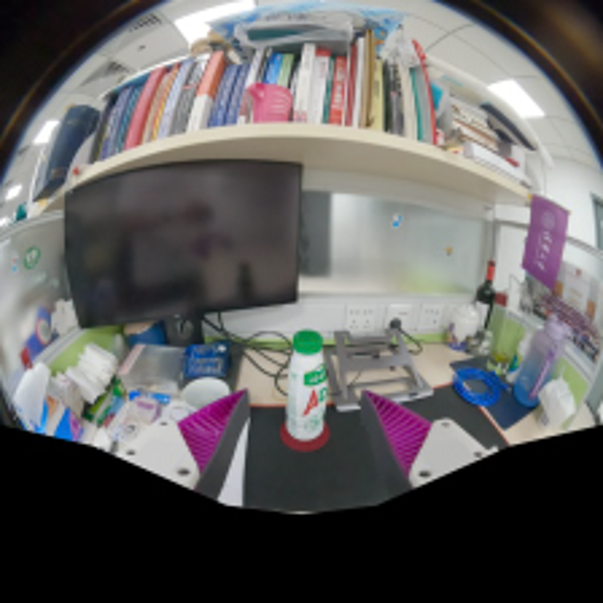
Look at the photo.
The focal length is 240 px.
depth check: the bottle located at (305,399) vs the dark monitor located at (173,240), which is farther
the dark monitor
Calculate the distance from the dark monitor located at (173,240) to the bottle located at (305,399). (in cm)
about 37.2 cm
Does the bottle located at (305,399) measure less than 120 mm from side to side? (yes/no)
yes
